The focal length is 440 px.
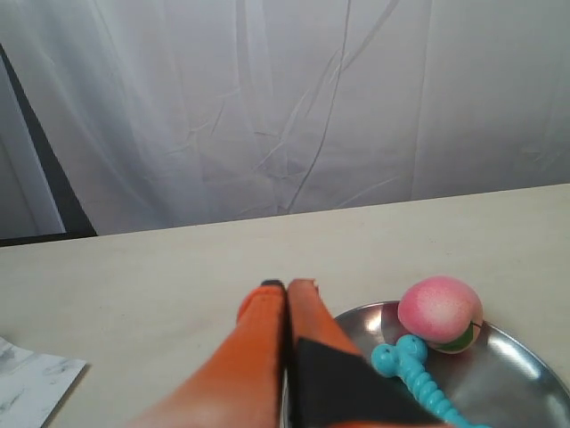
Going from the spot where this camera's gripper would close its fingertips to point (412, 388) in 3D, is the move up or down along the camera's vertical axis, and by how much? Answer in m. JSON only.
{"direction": "down", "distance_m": 0.148}

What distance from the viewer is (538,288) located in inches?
21.52

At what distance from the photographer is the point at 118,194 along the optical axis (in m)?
0.833

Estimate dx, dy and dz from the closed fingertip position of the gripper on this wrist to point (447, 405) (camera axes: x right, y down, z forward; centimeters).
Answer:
(14.2, 15.2, 26.7)

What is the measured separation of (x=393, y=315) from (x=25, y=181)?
33.09 inches

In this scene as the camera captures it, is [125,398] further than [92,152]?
No

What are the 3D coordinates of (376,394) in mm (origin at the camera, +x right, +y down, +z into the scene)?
(14, 31, 68)

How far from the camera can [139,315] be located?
0.530 meters

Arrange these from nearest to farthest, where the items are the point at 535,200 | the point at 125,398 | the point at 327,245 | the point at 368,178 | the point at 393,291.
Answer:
the point at 125,398, the point at 393,291, the point at 327,245, the point at 535,200, the point at 368,178

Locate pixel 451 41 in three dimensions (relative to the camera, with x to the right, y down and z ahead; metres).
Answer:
(0.286, -0.259, 0.750)

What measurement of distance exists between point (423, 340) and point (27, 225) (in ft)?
3.026

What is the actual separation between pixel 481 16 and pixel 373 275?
47.7cm

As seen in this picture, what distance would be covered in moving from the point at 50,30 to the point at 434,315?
0.649 m

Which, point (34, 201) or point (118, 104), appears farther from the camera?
point (34, 201)

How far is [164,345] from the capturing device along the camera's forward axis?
0.489 m

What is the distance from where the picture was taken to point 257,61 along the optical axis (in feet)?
2.361

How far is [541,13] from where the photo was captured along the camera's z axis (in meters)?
0.737

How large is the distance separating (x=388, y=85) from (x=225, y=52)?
0.953ft

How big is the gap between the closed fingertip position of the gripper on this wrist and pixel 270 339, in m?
0.035

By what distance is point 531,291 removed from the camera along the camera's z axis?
0.544 m

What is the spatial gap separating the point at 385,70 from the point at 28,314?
645 mm

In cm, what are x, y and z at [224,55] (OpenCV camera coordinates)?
(-9.4, -22.2, 70.4)

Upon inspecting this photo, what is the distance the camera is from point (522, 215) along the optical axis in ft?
2.257

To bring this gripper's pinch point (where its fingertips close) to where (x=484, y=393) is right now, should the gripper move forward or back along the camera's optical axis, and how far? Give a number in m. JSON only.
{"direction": "forward", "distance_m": 0.301}

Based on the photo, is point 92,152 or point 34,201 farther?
point 34,201

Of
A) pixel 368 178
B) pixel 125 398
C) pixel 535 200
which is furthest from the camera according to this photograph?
pixel 368 178

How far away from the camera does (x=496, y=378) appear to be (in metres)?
0.433
